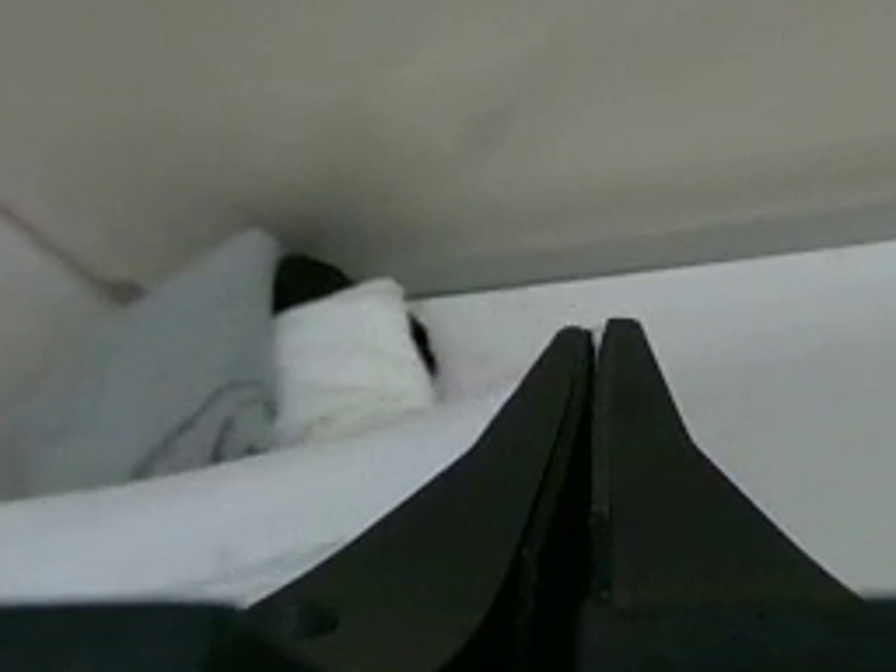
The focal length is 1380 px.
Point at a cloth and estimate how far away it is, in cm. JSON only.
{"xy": [348, 355], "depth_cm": 75.0}
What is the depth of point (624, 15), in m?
0.634
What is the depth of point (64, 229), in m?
0.940
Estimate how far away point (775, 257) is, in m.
0.718
